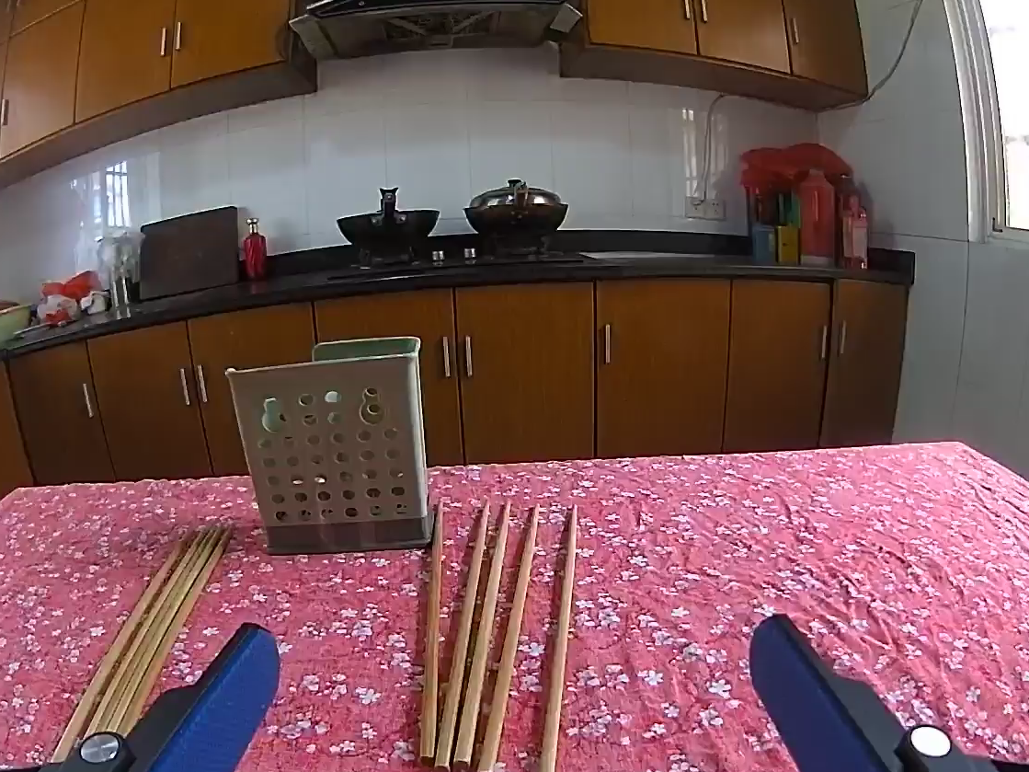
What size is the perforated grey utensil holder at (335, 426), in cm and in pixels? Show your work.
Real size: about 15.8 cm
Edge pixels: (322, 343), (337, 551)
Size in pixels = sqrt((337 - 322)^2 + (551 - 343)^2) = 209 px
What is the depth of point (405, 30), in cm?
144.0
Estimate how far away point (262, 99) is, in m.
1.61
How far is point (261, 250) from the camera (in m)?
1.77
